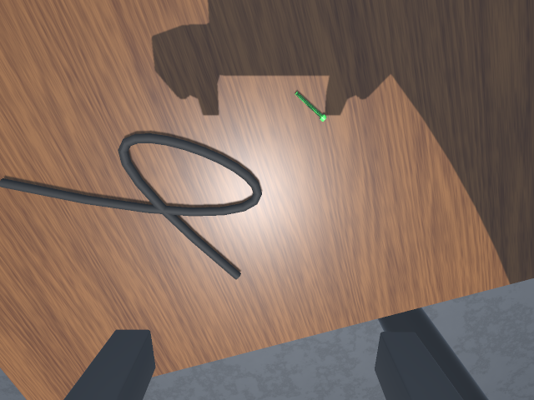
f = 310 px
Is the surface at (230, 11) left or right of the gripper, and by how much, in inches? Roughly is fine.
1 inch to the left
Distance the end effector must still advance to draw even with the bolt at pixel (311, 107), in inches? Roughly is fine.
6 inches
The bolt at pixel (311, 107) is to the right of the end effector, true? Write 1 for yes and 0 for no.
1
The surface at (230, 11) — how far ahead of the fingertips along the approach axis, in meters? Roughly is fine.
0.15 meters
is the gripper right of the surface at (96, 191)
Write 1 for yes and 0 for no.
1
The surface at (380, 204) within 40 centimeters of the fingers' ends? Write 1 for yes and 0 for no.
1
